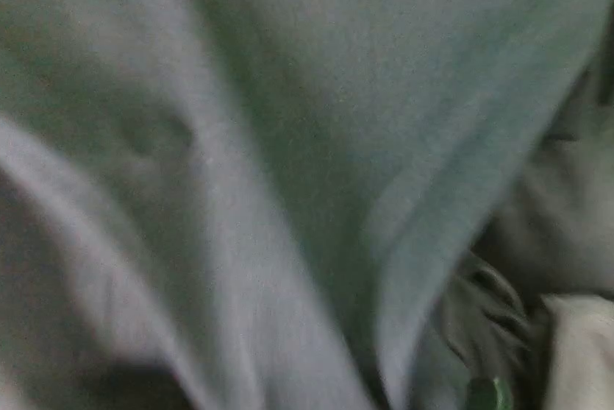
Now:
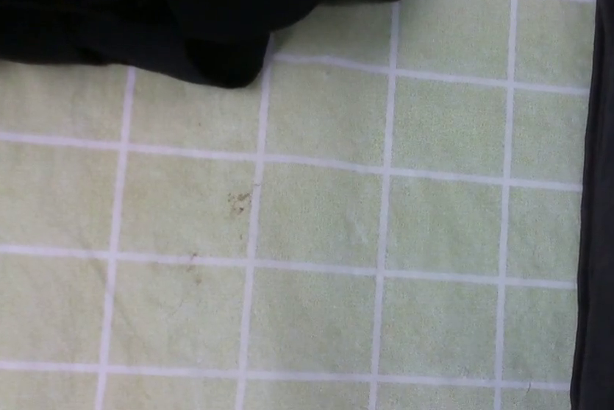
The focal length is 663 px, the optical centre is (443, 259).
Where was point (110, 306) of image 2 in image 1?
out of view
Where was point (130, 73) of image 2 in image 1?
out of view
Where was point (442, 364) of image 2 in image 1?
out of view
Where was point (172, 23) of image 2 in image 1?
out of view
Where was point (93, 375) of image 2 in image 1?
out of view
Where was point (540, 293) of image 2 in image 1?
out of view
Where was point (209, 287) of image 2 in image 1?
out of view
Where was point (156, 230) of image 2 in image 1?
out of view
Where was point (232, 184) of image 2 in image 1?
out of view
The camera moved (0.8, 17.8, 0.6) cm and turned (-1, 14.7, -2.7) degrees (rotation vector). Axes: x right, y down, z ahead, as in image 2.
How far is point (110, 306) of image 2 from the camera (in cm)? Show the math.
In image 1: out of view, so can't triangulate
Depth by eye ≈ 23.6 cm
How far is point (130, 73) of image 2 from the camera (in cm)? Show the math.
In image 1: out of view, so can't triangulate
Depth by eye ≈ 24.4 cm
